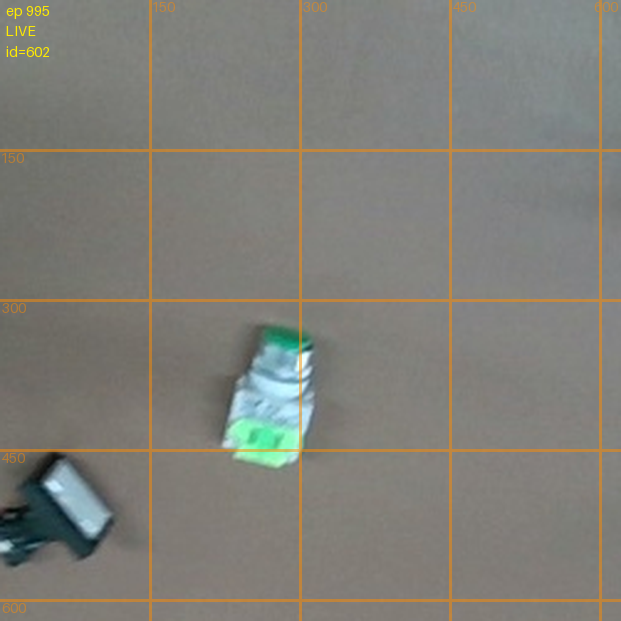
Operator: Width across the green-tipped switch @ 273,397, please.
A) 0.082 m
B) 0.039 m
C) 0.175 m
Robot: B
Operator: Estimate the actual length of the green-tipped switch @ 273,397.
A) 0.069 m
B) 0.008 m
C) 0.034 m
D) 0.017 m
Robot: A
